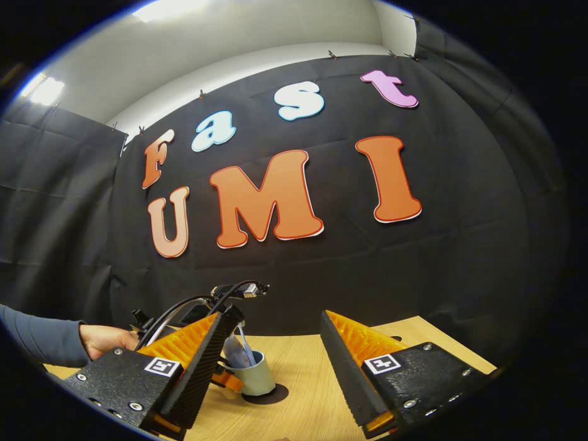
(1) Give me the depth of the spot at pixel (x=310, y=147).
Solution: around 592 millimetres
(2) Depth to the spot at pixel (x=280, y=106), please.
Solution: around 664 millimetres
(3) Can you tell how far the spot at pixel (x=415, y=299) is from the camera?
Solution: around 462 millimetres
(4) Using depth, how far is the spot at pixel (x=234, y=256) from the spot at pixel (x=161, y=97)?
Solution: around 2012 millimetres
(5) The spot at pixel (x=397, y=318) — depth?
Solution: around 471 millimetres
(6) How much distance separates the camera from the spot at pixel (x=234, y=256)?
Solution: around 611 millimetres
